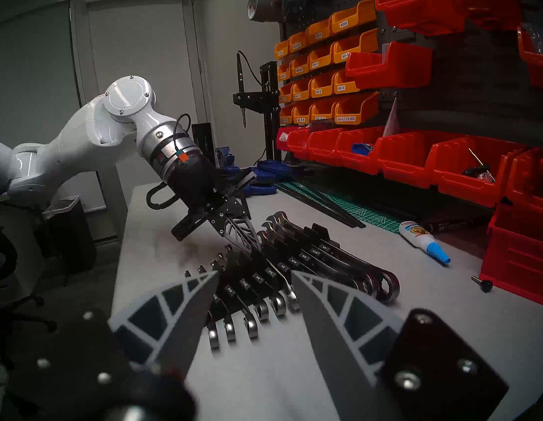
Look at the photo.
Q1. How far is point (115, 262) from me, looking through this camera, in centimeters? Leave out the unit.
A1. 199.1

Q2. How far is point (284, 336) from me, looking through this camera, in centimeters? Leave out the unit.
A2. 23.1

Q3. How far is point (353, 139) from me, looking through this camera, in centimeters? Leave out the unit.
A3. 51.0

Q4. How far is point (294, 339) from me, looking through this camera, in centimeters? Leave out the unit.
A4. 22.7

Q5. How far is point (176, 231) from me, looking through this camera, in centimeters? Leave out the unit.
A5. 32.8

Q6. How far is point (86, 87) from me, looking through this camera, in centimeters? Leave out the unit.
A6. 173.4

